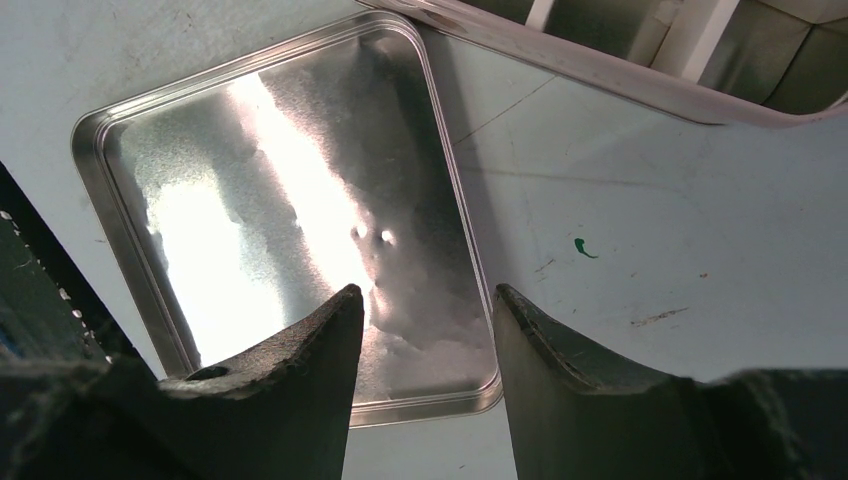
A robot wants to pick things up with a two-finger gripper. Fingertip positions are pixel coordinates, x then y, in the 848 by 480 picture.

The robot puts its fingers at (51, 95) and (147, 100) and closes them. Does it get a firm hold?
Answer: No

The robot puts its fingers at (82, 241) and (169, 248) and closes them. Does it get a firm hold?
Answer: Yes

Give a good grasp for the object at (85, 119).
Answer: [[69, 198], [158, 241]]

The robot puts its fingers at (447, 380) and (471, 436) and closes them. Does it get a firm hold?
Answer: Yes

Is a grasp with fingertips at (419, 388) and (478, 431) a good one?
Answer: No

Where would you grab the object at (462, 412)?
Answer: [[443, 377], [454, 441]]

